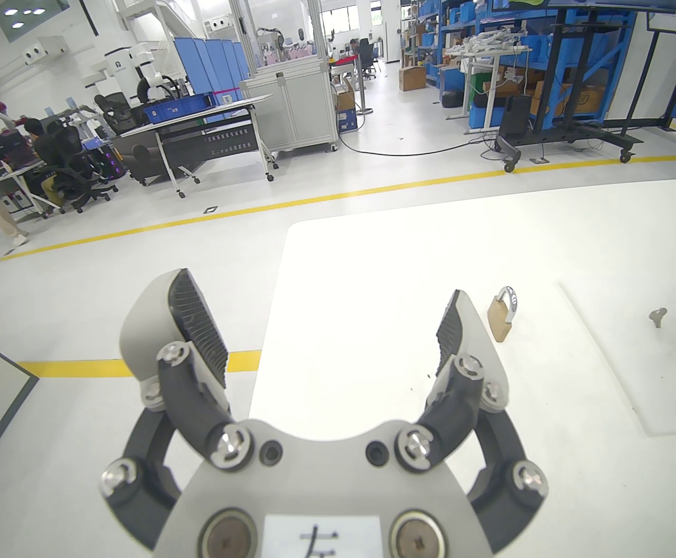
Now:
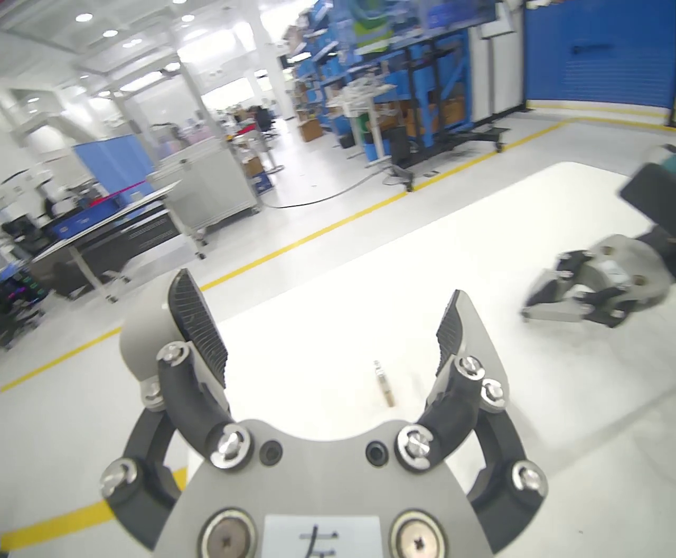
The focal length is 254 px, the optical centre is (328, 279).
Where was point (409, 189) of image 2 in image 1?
[508, 169]
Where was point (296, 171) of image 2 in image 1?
[385, 118]
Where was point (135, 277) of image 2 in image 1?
[205, 181]
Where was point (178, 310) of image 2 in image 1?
on the gripper
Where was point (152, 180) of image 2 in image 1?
[244, 88]
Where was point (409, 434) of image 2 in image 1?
on the gripper
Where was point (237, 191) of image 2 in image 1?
[320, 123]
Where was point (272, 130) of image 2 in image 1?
[371, 69]
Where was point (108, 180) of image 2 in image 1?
[197, 82]
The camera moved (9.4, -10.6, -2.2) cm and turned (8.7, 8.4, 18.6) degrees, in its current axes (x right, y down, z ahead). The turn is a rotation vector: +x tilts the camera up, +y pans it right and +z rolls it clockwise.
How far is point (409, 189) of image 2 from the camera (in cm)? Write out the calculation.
In image 1: (508, 169)
Lens distortion: too large to triangulate
Estimated depth ≈ 219.6 cm
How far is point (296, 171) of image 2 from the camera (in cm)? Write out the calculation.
In image 1: (385, 118)
Lens distortion: small
Without the rotation = (385, 118) rotated by (-8.7, -8.4, -18.6) degrees = (301, 165)
Shift in y = 165 − 171 = -6 px, too small to triangulate
Estimated depth ≈ 394.8 cm
